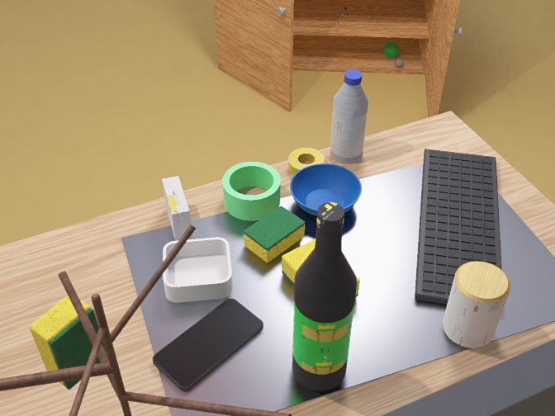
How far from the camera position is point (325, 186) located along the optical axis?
1.254 meters

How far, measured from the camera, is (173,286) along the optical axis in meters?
1.047

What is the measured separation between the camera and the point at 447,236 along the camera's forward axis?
3.775 ft

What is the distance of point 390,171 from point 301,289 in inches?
20.24

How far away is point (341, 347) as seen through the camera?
0.907 meters

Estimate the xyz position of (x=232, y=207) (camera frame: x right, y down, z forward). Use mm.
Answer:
(-76, -1, 1195)

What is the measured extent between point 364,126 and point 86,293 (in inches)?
22.06

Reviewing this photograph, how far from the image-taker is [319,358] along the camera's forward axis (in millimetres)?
910

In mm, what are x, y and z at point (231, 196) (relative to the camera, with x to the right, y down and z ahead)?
(-76, -20, 1177)

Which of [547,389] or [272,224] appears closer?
[547,389]

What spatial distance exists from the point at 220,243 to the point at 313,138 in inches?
61.63

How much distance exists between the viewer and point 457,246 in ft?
3.723

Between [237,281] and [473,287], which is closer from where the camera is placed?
[473,287]

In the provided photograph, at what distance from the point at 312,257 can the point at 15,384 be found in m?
0.346

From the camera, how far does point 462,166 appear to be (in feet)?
4.195

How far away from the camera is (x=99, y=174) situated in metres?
2.487

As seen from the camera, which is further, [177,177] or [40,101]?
[40,101]

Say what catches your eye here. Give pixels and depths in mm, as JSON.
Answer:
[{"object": "sponge", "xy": [64, 338], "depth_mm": 774}, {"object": "can", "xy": [476, 304], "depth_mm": 944}, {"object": "phone", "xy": [207, 343], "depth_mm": 1007}, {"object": "tray", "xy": [198, 271], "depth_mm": 1114}]
